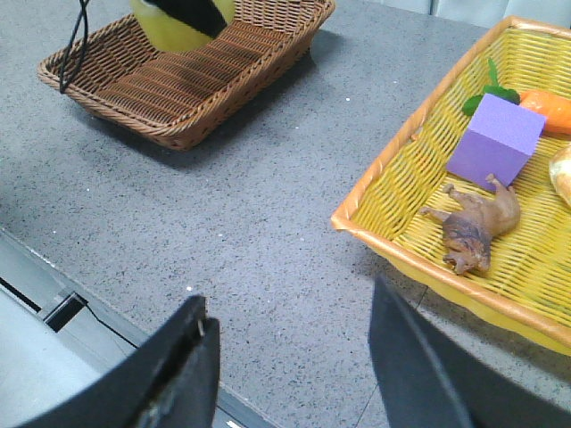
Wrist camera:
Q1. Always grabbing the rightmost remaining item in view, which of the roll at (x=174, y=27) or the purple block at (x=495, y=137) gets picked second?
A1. the roll

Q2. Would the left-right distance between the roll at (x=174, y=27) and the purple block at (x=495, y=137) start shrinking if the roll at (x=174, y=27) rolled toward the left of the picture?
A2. no

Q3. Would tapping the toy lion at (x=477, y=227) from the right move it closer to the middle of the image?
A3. yes

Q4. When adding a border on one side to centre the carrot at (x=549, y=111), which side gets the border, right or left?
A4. right

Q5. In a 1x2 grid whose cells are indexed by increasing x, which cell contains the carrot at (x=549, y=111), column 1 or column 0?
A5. column 1

